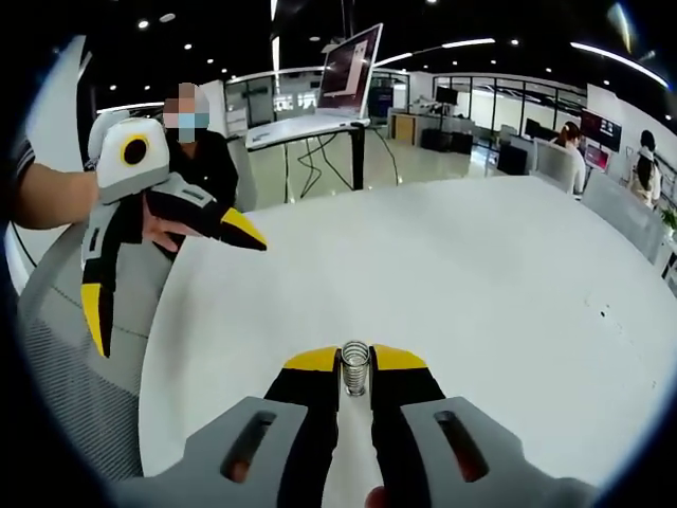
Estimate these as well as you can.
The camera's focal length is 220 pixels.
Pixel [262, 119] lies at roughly 4.080 meters from the camera.
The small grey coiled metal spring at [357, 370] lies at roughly 0.113 meters from the camera.
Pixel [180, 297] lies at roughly 0.238 meters from the camera.
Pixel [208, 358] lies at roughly 0.173 meters from the camera.
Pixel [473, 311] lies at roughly 0.205 meters from the camera.
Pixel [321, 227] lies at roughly 0.359 meters from the camera.
